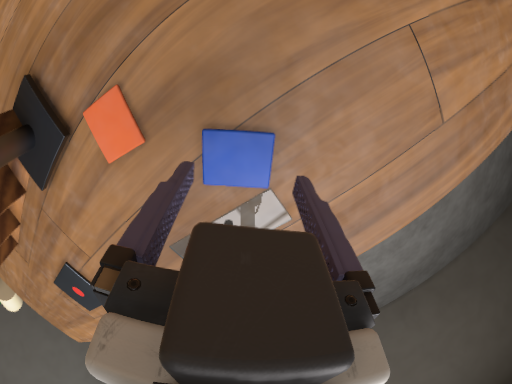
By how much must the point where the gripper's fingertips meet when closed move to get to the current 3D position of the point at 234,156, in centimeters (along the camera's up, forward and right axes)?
(2.3, 3.7, -1.2)

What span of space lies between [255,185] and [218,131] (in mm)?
67

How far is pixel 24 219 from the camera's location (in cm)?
24.9

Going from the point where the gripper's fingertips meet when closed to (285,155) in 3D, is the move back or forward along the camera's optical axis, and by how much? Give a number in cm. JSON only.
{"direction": "forward", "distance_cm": 4.3}

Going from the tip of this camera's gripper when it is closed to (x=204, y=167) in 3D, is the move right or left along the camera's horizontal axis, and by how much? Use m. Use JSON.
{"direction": "left", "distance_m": 0.043}

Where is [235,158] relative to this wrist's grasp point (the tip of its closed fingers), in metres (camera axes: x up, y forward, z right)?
(0.021, 0.038, -0.011)

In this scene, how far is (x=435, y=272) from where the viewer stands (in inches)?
72.79

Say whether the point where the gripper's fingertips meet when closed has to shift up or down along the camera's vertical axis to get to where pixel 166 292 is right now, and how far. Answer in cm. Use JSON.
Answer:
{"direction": "down", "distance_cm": 4.0}

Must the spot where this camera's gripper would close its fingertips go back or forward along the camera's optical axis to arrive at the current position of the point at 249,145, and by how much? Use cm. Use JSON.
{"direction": "forward", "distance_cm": 3.2}

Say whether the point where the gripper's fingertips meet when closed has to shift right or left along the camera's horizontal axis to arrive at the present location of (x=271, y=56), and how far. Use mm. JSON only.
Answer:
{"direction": "right", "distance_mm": 23}

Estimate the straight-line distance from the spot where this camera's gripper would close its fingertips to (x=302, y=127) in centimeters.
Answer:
8.0

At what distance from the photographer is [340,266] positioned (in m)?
0.086

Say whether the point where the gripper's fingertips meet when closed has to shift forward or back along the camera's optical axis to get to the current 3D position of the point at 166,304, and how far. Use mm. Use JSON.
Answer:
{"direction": "back", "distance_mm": 119}

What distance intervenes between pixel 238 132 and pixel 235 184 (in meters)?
0.055

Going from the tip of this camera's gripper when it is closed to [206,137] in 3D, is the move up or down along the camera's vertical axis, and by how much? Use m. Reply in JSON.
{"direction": "up", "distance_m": 0.040}

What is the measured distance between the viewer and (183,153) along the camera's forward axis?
207 millimetres

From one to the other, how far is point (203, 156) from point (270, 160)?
66 millimetres

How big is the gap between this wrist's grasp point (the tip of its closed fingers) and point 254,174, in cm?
4.8

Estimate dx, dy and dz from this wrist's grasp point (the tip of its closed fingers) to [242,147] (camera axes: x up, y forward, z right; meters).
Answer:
(0.031, 0.033, -0.004)

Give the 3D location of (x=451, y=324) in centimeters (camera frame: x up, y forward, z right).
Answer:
(-144.2, 129.0, 212.8)
